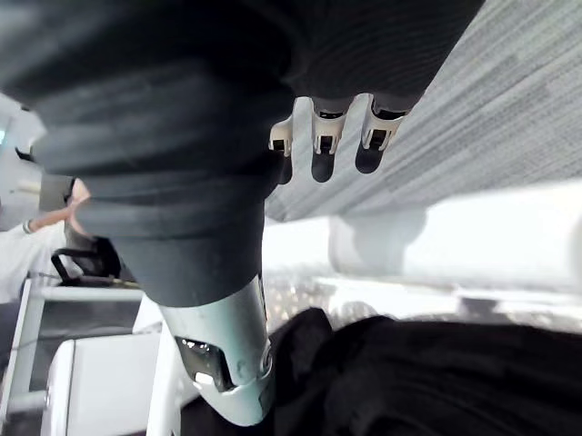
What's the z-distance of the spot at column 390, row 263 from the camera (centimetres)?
14.8 centimetres
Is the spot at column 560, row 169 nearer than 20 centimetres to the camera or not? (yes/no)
No
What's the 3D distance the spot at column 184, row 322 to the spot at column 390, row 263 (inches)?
4.6 inches
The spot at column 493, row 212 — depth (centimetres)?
11.6 centimetres
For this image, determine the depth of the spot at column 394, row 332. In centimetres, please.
13.5 centimetres
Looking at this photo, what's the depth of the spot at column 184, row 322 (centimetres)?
6.4 centimetres
